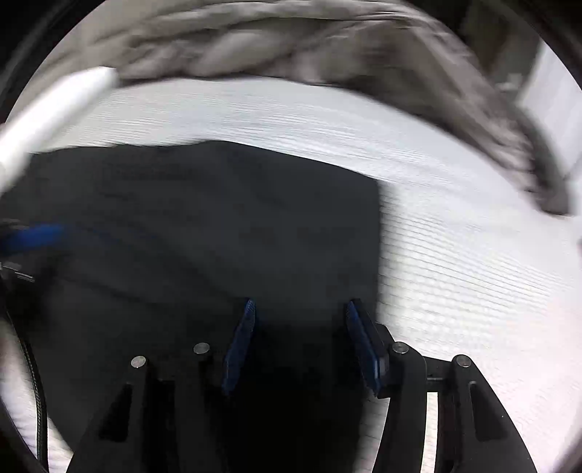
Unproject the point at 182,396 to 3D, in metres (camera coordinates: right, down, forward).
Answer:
(-0.036, 0.047, 0.054)

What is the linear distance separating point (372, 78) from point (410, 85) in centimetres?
8.9

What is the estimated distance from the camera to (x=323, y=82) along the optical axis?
0.404 m

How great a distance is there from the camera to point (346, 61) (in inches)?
13.67

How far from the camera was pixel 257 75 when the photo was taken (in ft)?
1.278

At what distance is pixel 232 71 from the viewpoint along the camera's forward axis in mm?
374

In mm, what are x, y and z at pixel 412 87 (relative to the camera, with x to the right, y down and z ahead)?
(261, -360, 354)

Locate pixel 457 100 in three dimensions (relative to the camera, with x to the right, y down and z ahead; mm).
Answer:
(334, -306, 295)

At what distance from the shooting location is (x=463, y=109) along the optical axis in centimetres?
30.2

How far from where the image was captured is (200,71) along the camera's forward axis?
1.177 ft

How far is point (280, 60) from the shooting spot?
0.364 m

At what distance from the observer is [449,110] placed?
33.1cm

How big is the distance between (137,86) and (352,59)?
1.746 feet

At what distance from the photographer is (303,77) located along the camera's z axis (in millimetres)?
391
